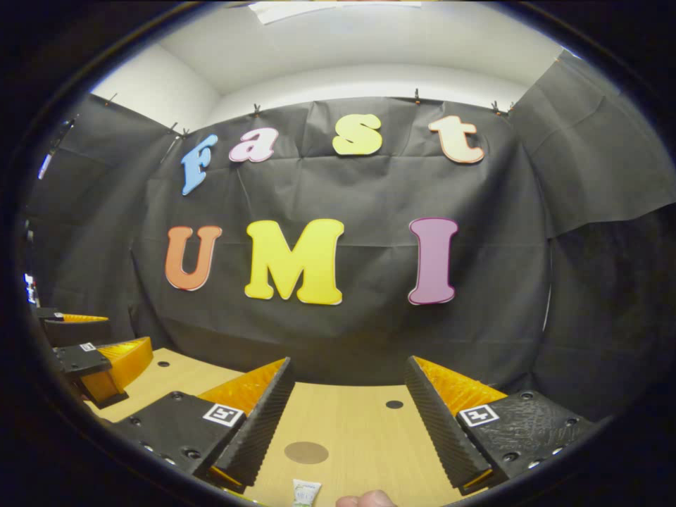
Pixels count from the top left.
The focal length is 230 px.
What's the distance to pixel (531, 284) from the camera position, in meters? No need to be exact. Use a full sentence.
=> Looking through the camera, pixel (531, 284) is about 0.59 meters away.
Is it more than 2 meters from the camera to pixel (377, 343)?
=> no
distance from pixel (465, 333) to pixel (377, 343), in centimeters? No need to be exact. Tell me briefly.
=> Straight-line distance, pixel (465, 333) to pixel (377, 343): 30 centimeters.
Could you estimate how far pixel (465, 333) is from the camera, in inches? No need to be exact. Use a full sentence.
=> The distance from the camera to pixel (465, 333) is 25 inches.
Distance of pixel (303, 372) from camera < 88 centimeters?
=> yes
